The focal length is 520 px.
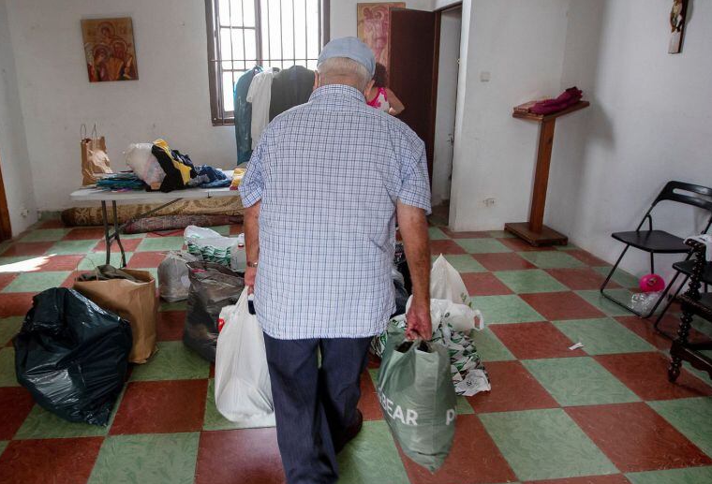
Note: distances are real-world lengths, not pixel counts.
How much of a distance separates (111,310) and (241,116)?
2989 mm

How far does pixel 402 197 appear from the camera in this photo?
148 cm

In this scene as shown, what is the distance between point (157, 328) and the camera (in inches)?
118

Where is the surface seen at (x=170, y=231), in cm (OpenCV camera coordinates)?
(-184, -10, 495)

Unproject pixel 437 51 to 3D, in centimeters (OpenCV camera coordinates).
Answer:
(81, -195, 536)

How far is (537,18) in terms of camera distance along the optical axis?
4630mm

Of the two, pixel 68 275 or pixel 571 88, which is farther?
pixel 571 88

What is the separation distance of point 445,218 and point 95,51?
3.96 m

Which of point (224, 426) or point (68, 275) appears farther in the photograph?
point (68, 275)

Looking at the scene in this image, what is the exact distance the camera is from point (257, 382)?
220 centimetres

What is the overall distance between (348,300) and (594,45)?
152 inches

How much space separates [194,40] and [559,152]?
12.2 feet

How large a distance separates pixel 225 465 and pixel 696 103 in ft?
11.3

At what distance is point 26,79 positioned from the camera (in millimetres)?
4945

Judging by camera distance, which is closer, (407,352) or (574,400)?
(407,352)

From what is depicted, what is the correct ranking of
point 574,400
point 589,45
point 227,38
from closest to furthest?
point 574,400 → point 589,45 → point 227,38

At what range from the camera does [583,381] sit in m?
2.69

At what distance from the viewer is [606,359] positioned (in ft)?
9.55

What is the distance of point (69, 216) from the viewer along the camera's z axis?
16.4 feet

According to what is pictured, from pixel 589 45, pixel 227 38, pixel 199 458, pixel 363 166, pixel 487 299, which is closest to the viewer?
pixel 363 166

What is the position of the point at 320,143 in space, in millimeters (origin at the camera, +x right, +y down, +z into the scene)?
(-98, -264, 1385)

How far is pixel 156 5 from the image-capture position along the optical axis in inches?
198

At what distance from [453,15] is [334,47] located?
439 centimetres
